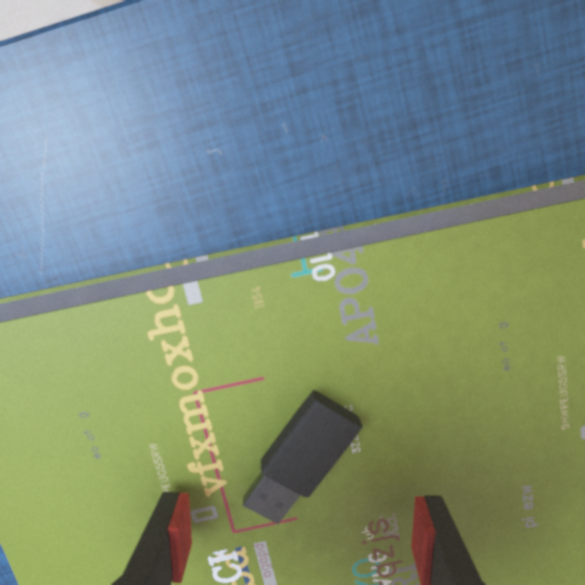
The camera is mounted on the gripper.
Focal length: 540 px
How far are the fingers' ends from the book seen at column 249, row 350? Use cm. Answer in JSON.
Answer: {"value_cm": 5.0}
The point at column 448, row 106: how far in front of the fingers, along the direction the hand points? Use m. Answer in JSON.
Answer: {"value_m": 0.044}
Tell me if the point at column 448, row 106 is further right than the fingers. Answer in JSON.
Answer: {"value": true}
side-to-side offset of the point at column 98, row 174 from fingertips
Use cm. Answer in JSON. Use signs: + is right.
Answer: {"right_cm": -6.0}
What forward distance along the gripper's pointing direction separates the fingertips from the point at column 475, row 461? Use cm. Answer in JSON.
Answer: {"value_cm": 1.2}
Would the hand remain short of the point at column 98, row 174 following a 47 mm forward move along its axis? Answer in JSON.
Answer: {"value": false}
